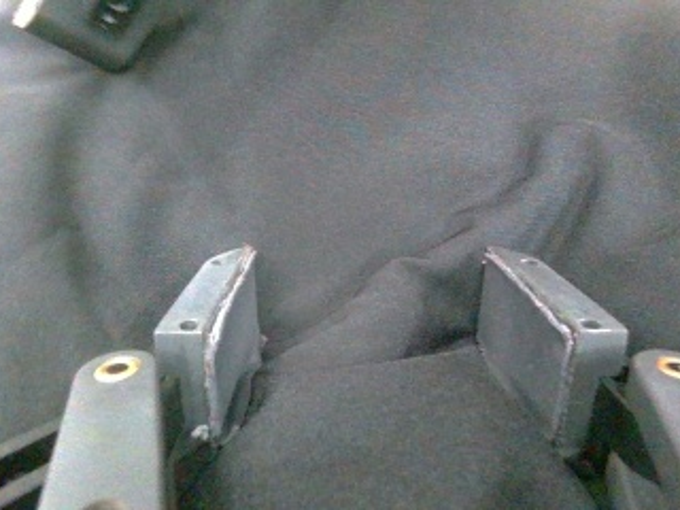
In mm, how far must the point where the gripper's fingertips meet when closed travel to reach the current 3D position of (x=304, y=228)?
31

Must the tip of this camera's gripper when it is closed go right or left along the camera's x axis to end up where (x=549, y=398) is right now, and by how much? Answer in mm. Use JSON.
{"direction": "right", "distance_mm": 28}

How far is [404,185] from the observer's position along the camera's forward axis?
139mm

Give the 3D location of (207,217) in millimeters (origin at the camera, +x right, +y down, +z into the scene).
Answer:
(-42, -12, 143)

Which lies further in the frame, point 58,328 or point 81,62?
point 81,62

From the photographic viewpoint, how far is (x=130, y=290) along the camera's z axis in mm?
127

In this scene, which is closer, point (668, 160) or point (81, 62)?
point (668, 160)

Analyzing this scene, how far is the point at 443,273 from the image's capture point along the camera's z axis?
0.362ft

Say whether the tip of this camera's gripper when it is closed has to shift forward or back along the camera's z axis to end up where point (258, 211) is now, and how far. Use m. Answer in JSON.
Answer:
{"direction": "forward", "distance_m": 0.028}

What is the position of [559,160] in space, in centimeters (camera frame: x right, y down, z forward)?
(6.1, -2.7, 13.1)

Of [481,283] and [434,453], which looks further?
[481,283]

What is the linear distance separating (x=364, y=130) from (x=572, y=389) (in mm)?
109

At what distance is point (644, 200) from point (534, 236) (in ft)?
0.116

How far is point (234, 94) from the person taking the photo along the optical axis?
16.9 centimetres

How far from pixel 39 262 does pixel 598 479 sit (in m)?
0.145

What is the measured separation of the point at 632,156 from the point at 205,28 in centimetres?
15.6

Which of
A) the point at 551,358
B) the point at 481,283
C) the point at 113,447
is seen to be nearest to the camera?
the point at 113,447

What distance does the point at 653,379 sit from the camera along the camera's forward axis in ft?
0.207

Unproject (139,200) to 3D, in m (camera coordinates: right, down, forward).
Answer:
(-0.066, -0.018, 0.149)

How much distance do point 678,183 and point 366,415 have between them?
107mm

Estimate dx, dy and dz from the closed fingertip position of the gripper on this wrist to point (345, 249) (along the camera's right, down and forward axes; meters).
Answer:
(-0.005, -0.009, 0.014)

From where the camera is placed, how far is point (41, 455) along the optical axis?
2.49 inches

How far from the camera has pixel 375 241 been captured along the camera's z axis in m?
0.128

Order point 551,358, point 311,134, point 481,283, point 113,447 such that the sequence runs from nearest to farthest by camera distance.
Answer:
point 113,447
point 551,358
point 481,283
point 311,134

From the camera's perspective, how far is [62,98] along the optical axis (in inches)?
6.76

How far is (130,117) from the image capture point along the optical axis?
0.554 ft

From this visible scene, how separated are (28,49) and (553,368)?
21.8 cm
